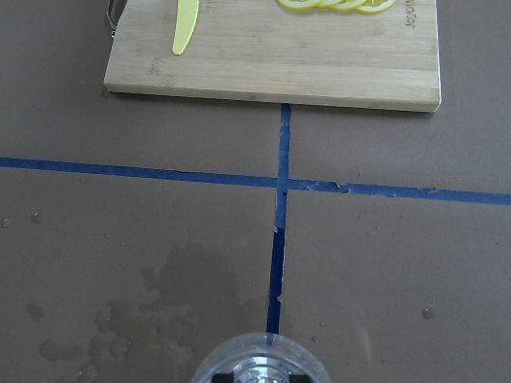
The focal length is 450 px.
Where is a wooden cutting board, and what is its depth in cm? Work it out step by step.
Pixel: (254, 49)
Endpoints: (120, 19), (435, 19)
Apparent size = 435 − 120 = 315 px
Actual size ≈ 32.6 cm
Depth = focal length × actual size / apparent size = 450 × 32.6 / 315 = 46.6 cm
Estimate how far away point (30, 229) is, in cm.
43.0
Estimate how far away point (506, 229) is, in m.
0.388
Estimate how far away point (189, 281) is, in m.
0.398
